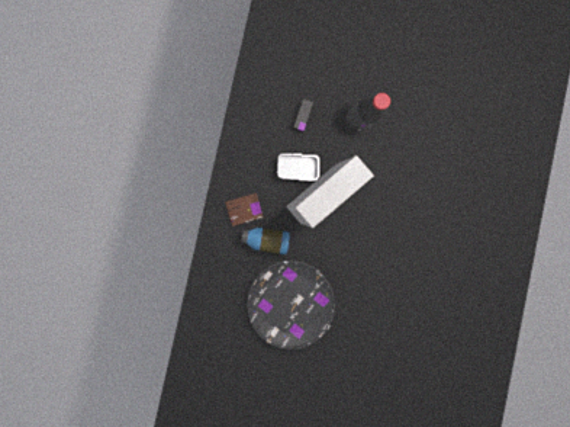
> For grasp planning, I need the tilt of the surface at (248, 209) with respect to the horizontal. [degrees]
1
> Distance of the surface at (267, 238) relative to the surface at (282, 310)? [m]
0.178
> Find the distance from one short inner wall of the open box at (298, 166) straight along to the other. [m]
0.089
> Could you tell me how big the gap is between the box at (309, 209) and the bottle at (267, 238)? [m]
0.035
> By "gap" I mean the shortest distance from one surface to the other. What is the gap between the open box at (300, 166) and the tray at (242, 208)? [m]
0.065
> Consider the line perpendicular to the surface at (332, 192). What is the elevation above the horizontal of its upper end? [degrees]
90
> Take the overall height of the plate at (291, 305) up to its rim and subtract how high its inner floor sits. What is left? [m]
0.015
